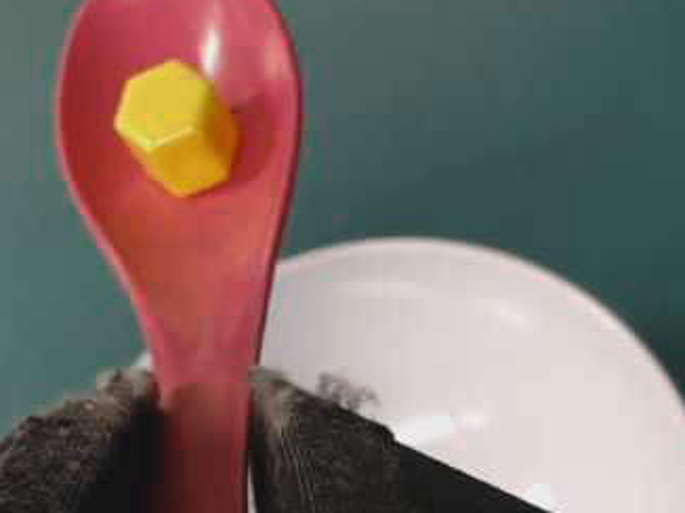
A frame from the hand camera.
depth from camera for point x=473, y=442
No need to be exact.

around 352 millimetres

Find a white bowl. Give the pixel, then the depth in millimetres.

x=505, y=411, 347 millimetres

